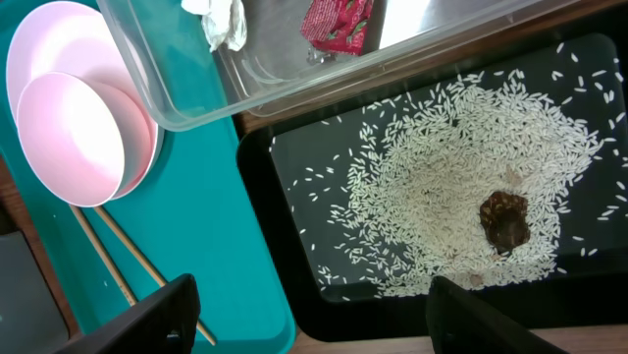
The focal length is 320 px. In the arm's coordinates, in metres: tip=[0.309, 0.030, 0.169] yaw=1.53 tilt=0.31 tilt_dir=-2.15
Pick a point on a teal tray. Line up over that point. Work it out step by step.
Teal tray: pixel (186, 215)
Spot straight below the gripper: (370, 164)
Gap right in the image ≈ -0.183 m
Gap up in the image ≈ -0.068 m
Image right, in the arm's axes = (cos(yaw), sin(yaw)) = (cos(1.53), sin(1.53)) = (0.041, 0.999)
Image up, in the arm's axes = (-sin(yaw), cos(yaw)) = (-0.999, 0.041)
Move = gap right × image right + gap up × image up = -0.183 × (0.041, 0.999) + (-0.068) × (-0.999, 0.041) = (0.060, -0.186) m
Goal = tip + move = (0.309, 0.030) + (0.060, -0.186) = (0.369, -0.156) m
Length of the move = √(0.060² + (-0.186)²) = 0.195 m
Lined up already (within 0.02 m)? 0.195 ≥ 0.02, so no
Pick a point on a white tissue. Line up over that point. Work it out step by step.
White tissue: pixel (223, 21)
Spot straight below the gripper: (370, 164)
Gap right in the image ≈ -0.108 m
Gap up in the image ≈ 0.107 m
Image right, in the arm's axes = (cos(yaw), sin(yaw)) = (cos(1.53), sin(1.53)) = (0.041, 0.999)
Image up, in the arm's axes = (-sin(yaw), cos(yaw)) = (-0.999, 0.041)
Move = gap right × image right + gap up × image up = -0.108 × (0.041, 0.999) + 0.107 × (-0.999, 0.041) = (-0.111, -0.104) m
Goal = tip + move = (0.309, 0.030) + (-0.111, -0.104) = (0.198, -0.074) m
Length of the move = √((-0.111)² + (-0.104)²) = 0.152 m
Lined up already (within 0.02 m)? 0.152 ≥ 0.02, so no
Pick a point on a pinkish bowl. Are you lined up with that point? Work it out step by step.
Pinkish bowl: pixel (83, 134)
Spot straight below the gripper: (370, 164)
Gap right in the image ≈ -0.297 m
Gap up in the image ≈ 0.013 m
Image right, in the arm's axes = (cos(yaw), sin(yaw)) = (cos(1.53), sin(1.53)) = (0.041, 0.999)
Image up, in the arm's axes = (-sin(yaw), cos(yaw)) = (-0.999, 0.041)
Move = gap right × image right + gap up × image up = -0.297 × (0.041, 0.999) + 0.013 × (-0.999, 0.041) = (-0.025, -0.296) m
Goal = tip + move = (0.309, 0.030) + (-0.025, -0.296) = (0.284, -0.266) m
Length of the move = √((-0.025)² + (-0.296)²) = 0.297 m
Lined up (within 0.02 m)? 0.297 ≥ 0.02, so no
